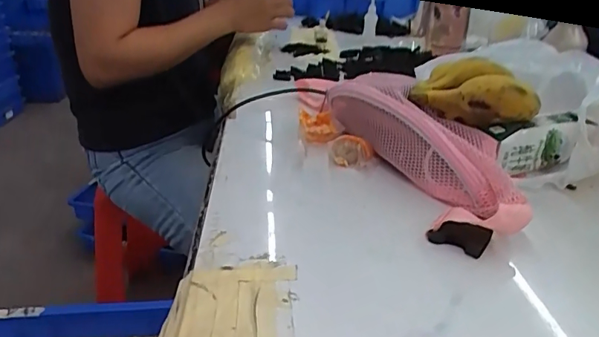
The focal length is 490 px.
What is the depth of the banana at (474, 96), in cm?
49.2
